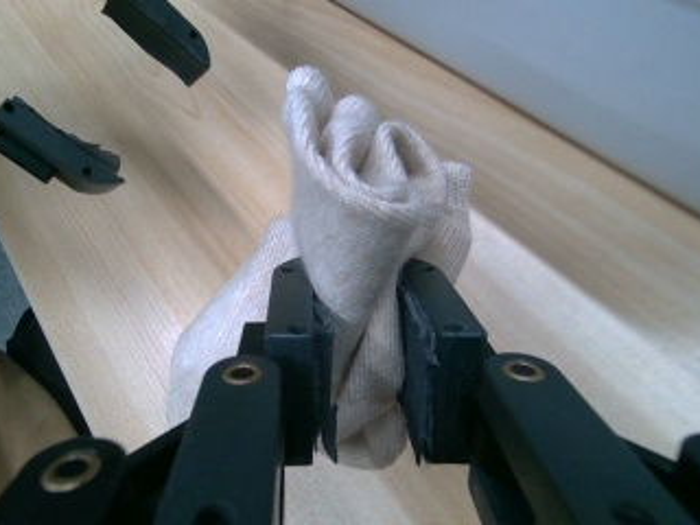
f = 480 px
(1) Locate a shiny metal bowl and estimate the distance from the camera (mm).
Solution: There isn't a shiny metal bowl in this view.
(2) Depth reading at the beige sock located at (364,219)? No need to be exact. Answer in a sentence.
Solution: The beige sock located at (364,219) sits 74 millimetres from the camera.
(3) Straight-line distance, the spot at (495,40) to the spot at (246,167)? No need to be exact. Answer in a sentence.
Solution: As the crow flies, the spot at (495,40) to the spot at (246,167) is 118 millimetres.
(4) What is the distance between the camera and the spot at (162,165)? No need to be exact. Answer in a sentence.
Solution: The estimated depth of the spot at (162,165) from the camera is 237 millimetres.
(5) I'd like the distance from the camera to the tabletop located at (561,296). No need to be exact. Answer in a sentence.
Solution: In camera coordinates, the tabletop located at (561,296) has a depth of 171 millimetres.
